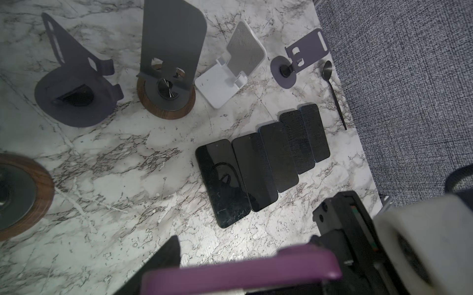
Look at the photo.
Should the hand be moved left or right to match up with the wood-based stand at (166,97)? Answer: Left.
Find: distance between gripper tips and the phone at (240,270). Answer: 5 cm.
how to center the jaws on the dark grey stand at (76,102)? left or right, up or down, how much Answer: Left 23 cm; up 4 cm.
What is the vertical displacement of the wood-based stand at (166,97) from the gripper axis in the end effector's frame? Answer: Up 4 cm.
